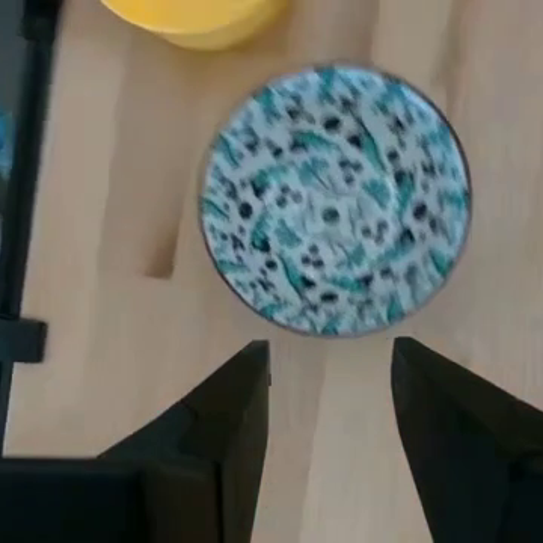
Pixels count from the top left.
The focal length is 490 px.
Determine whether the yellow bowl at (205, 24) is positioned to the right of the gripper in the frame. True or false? False.
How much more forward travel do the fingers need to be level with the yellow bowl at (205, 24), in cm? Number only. 16.5
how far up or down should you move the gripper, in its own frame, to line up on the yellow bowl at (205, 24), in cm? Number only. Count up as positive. 8.6
